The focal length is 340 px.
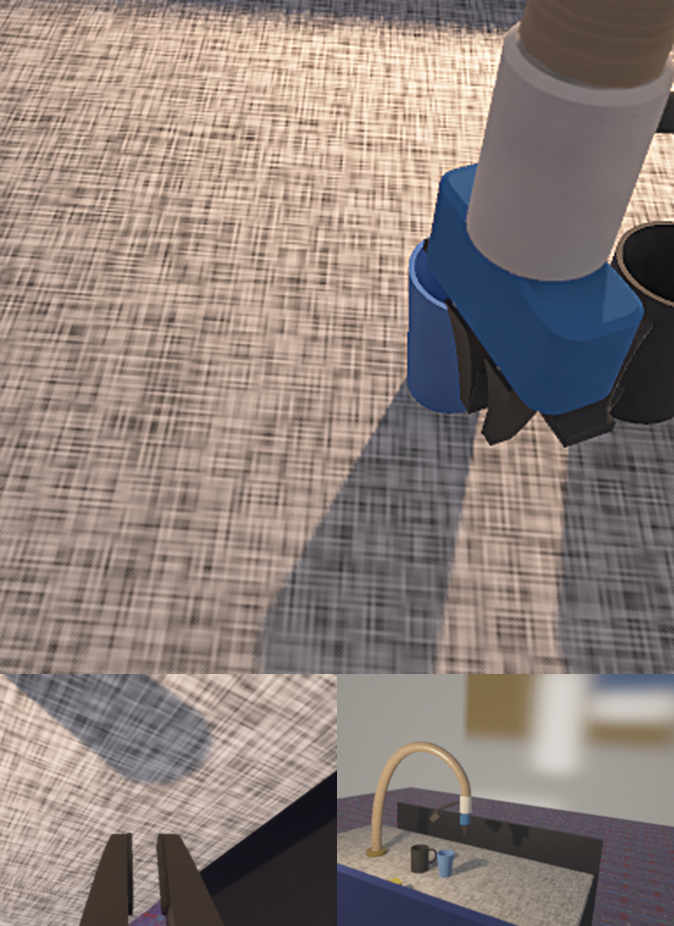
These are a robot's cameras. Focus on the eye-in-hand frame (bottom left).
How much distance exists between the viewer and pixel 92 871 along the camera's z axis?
0.412 metres

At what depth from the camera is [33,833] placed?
344 millimetres

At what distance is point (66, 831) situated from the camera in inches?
13.66

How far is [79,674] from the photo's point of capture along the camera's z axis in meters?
0.214

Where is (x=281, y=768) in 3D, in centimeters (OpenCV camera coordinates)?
(9.5, -2.8, 30.1)

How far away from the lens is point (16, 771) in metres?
0.275

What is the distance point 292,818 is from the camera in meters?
0.576

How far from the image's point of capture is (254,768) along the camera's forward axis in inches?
11.74

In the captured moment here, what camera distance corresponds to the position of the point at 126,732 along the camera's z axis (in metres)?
0.255

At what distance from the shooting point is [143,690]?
0.229 m
